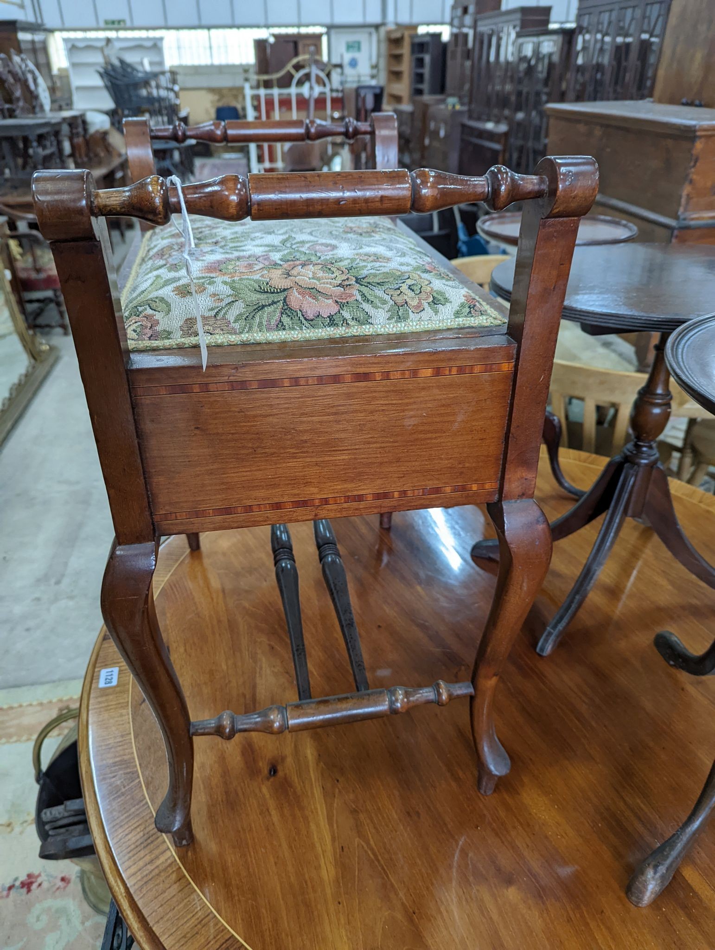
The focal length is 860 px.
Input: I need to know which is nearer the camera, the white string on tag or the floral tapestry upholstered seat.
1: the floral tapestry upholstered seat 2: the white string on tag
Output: 2
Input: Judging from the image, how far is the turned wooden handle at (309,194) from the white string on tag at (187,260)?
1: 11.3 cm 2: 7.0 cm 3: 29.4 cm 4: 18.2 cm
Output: 1
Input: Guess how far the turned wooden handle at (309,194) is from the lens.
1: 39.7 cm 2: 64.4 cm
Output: 2
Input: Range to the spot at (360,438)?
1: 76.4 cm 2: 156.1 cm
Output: 1
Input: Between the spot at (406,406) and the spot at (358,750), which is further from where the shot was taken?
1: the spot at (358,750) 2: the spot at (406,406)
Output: 1
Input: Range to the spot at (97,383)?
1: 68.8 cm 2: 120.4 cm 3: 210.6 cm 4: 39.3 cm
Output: 1
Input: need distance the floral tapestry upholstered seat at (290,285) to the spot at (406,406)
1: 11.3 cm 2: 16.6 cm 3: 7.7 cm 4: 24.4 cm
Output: 2
